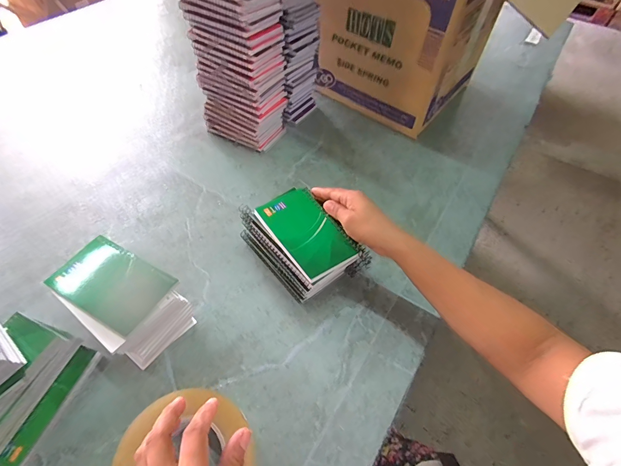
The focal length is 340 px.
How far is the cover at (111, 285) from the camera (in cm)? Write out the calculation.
Edge pixels: (44, 283), (178, 281)
Physical size ≈ 15.5 cm
Size in pixels = √((178 − 44)² + (283 − 281)²) = 134 px
Distance = focal length × physical size / size in pixels = 340 × 15.5 / 134 = 39.3 cm
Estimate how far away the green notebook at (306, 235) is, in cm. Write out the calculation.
Edge pixels: (276, 197), (337, 267)
Physical size ≈ 12.2 cm
Size in pixels = √((337 − 276)² + (267 − 197)²) = 93 px
Distance = focal length × physical size / size in pixels = 340 × 12.2 / 93 = 44.6 cm
